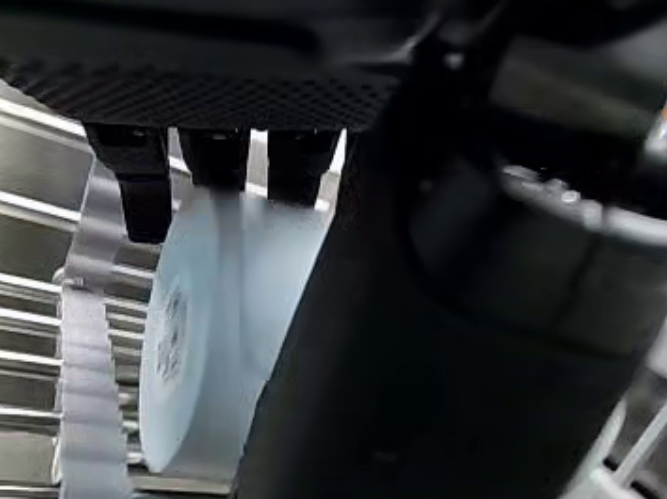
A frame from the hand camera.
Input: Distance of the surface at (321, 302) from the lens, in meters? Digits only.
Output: 0.065
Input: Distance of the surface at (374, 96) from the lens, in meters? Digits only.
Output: 0.067
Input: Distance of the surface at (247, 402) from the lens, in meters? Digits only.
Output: 0.110
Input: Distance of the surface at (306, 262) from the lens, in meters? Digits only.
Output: 0.125
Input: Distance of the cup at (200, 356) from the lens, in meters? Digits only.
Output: 0.113
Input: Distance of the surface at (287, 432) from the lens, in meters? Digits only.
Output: 0.067
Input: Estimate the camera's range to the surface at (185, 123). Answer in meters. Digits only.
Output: 0.079
